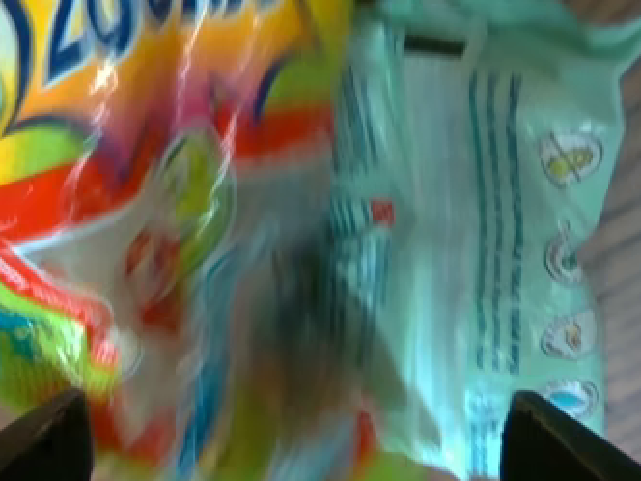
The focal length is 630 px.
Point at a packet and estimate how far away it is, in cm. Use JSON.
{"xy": [481, 120], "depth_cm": 10.8}
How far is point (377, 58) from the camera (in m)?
0.112
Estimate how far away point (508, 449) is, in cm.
9.2
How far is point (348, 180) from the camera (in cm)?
12.2
